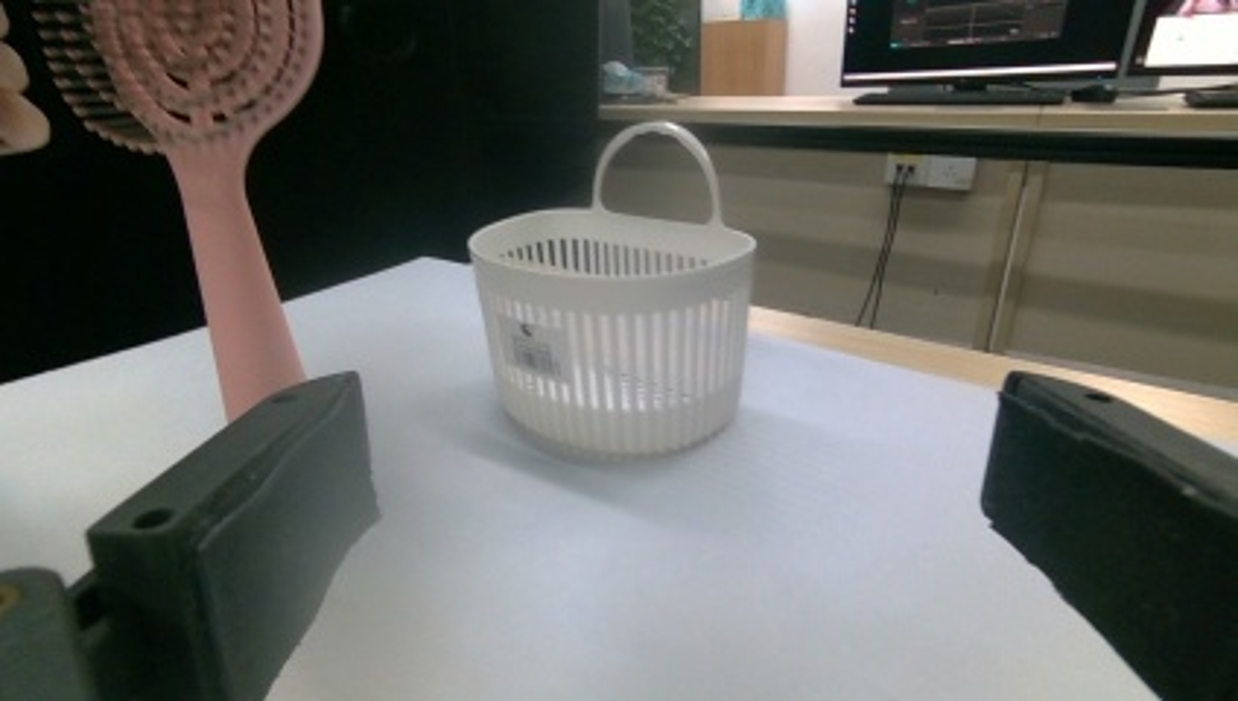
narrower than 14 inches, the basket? Yep
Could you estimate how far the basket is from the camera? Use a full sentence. Looking through the camera, the basket is about 11.1 inches away.
